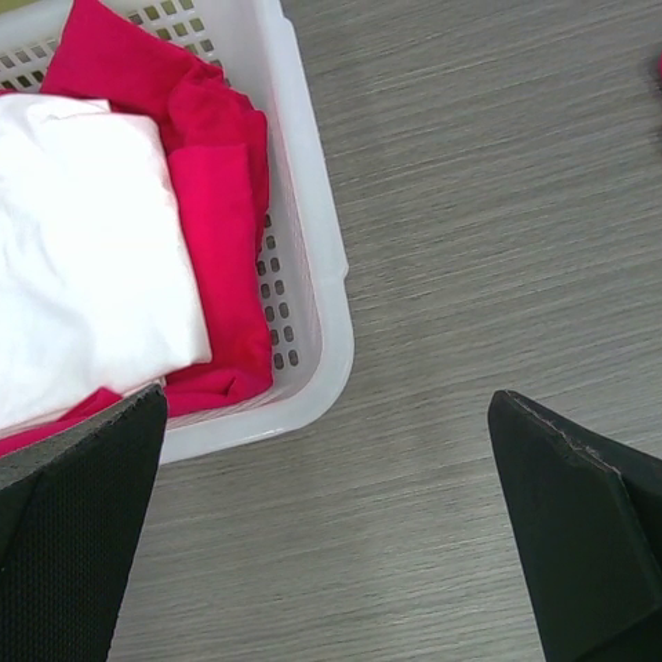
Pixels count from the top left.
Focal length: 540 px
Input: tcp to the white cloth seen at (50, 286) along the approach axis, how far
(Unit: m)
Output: 0.138 m
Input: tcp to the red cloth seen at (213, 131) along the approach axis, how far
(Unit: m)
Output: 0.223 m
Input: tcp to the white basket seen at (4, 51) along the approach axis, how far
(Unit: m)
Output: 0.259 m
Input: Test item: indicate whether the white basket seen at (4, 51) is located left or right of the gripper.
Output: left
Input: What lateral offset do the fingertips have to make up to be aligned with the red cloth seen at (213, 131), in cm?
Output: 7.5 cm to the left
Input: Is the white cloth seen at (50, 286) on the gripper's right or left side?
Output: left
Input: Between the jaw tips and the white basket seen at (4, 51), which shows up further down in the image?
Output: the jaw tips
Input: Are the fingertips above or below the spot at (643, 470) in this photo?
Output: above
